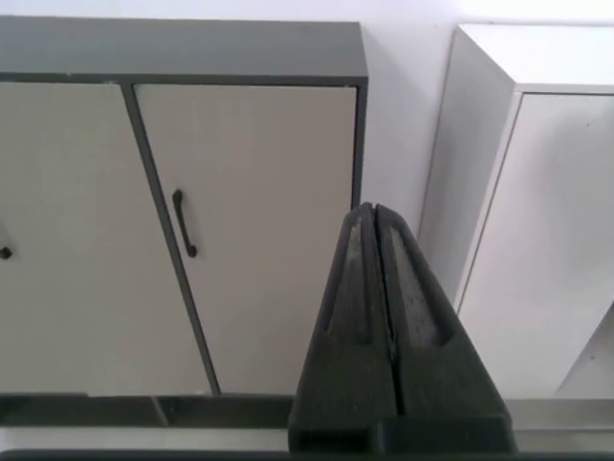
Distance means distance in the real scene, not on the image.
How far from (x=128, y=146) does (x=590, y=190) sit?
54.4 cm

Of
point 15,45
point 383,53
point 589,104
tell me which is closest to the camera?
point 589,104

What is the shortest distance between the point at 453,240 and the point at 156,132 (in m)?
0.431

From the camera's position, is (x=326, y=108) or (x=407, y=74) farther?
(x=407, y=74)

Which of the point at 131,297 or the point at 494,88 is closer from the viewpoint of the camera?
the point at 494,88

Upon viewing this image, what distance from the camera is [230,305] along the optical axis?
0.653 m

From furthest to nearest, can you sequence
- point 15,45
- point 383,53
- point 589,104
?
point 383,53, point 15,45, point 589,104

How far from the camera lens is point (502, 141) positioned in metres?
0.462

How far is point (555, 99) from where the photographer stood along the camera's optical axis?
16.79 inches

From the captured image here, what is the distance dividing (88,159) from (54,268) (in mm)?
207

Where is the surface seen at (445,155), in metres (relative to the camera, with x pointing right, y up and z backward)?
(0.222, 0.120, -0.674)

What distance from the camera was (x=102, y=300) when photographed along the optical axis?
666 millimetres

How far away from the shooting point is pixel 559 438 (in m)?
0.859

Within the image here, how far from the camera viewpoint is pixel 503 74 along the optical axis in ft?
1.495

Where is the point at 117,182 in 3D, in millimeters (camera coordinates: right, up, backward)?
(-226, 57, -530)

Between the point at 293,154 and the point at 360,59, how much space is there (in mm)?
130

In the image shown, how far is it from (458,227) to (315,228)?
220 millimetres

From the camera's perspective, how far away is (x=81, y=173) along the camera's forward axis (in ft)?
1.730

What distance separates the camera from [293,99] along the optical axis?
448 mm

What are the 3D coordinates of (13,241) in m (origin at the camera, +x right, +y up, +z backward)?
(-0.394, -0.015, -0.607)

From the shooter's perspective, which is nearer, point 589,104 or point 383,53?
point 589,104

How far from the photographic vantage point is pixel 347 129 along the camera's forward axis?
46.3cm

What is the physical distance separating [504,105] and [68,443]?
1014 mm
